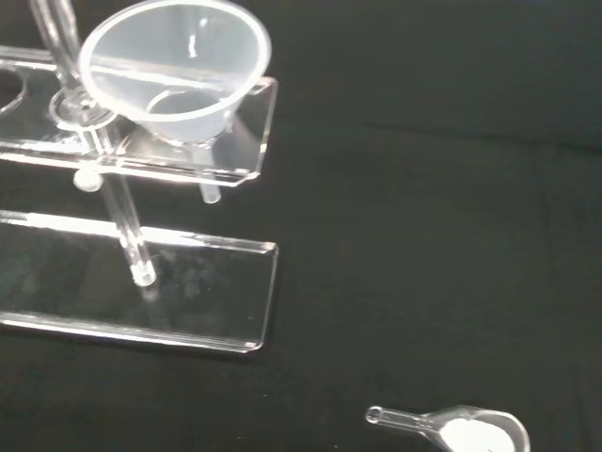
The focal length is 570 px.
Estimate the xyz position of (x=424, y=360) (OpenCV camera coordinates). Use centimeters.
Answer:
(9.1, 10.0, 43.3)

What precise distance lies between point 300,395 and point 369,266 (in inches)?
4.89

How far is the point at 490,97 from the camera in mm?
618

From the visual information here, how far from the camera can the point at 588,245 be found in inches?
19.91

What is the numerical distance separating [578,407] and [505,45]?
1.404 feet

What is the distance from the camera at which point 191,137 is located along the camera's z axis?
0.289m

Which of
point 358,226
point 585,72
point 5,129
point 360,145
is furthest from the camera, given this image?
point 585,72

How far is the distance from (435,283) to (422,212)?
2.96 inches

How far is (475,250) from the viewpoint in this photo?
1.628 feet

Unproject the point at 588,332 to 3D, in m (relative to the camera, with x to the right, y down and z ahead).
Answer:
(0.223, 0.083, 0.454)

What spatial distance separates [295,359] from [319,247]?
10.4cm

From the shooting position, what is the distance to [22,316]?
1.434ft

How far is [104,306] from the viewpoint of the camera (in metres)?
0.446

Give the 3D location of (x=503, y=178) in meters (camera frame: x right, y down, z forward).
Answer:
(0.190, -0.046, 0.549)

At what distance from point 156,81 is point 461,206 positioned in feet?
1.027

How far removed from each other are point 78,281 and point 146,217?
7.8 centimetres

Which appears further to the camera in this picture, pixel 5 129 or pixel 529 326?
pixel 529 326

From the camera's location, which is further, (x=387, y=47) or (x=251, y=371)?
(x=387, y=47)

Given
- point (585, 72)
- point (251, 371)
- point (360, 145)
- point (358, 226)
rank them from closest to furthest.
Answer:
point (251, 371)
point (358, 226)
point (360, 145)
point (585, 72)

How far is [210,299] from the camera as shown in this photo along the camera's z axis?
17.83 inches

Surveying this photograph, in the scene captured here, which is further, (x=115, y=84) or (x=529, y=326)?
(x=529, y=326)

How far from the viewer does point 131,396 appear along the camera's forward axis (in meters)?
0.405

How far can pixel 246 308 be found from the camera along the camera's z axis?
450 millimetres
